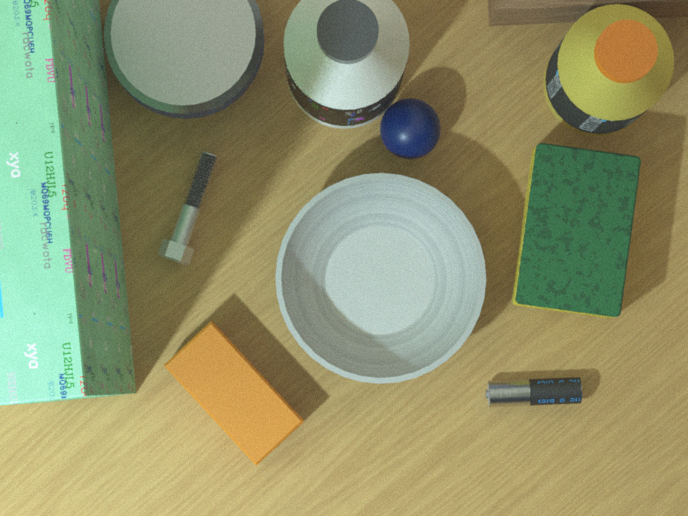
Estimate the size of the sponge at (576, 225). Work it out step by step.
Physical size ≈ 8.7 cm
Edges: (565, 311), (587, 149)
Apparent size = √((587 - 565)² + (311 - 149)²) = 163 px
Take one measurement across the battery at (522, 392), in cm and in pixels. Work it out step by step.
Physical size ≈ 5.1 cm
Edges: (486, 394), (581, 390)
Apparent size = √((581 - 486)² + (394 - 390)²) = 95 px
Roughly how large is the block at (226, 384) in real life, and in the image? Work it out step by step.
Physical size ≈ 7.2 cm
Edges: (188, 343), (280, 443)
Apparent size = √((280 - 188)² + (443 - 343)²) = 136 px
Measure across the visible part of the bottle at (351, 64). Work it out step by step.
Physical size ≈ 6.0 cm
Edges: (285, 64), (405, 64)
Apparent size = 405 - 285 = 120 px
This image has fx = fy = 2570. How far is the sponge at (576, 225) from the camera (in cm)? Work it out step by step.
Distance = focal length · physical size / apparent size = 2570 · 8.7 / 163 = 137.2 cm
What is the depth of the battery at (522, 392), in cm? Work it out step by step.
Distance = focal length · physical size / apparent size = 2570 · 5.1 / 95 = 138.0 cm
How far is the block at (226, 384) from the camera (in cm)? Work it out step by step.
Distance = focal length · physical size / apparent size = 2570 · 7.2 / 136 = 136.1 cm
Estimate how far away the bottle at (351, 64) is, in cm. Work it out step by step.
Distance = focal length · physical size / apparent size = 2570 · 6.0 / 120 = 128.5 cm
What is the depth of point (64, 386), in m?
1.093
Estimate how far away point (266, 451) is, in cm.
136.4
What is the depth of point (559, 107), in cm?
136.7
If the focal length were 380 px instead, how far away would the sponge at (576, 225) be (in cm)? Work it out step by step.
Distance = focal length · physical size / apparent size = 380 · 8.7 / 163 = 20.3 cm
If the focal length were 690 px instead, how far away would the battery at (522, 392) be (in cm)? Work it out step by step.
Distance = focal length · physical size / apparent size = 690 · 5.1 / 95 = 37.0 cm
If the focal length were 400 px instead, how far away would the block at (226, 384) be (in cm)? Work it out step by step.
Distance = focal length · physical size / apparent size = 400 · 7.2 / 136 = 21.2 cm
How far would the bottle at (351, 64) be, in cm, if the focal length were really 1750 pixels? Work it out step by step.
Distance = focal length · physical size / apparent size = 1750 · 6.0 / 120 = 87.5 cm
